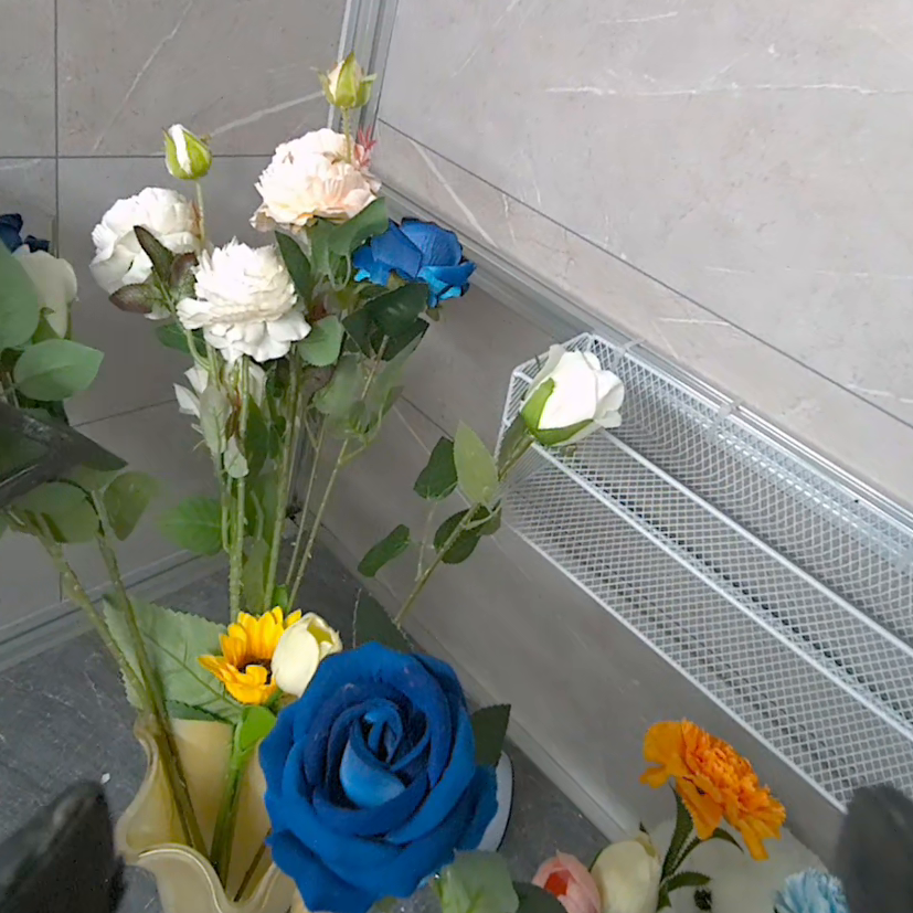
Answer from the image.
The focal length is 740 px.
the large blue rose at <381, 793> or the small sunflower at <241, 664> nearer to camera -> The large blue rose
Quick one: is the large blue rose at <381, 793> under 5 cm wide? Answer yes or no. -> No
